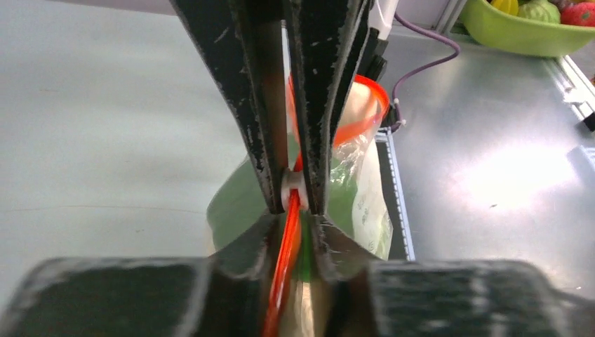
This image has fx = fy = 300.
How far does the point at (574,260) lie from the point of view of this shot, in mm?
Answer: Roughly 383 millimetres.
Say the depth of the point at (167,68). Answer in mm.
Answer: Roughly 508 millimetres.
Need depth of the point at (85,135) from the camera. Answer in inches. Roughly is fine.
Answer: Roughly 16 inches.
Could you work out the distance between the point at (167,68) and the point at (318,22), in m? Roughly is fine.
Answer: Roughly 0.51 metres.
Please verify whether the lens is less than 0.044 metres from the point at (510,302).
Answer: Yes.
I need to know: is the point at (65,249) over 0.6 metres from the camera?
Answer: No.
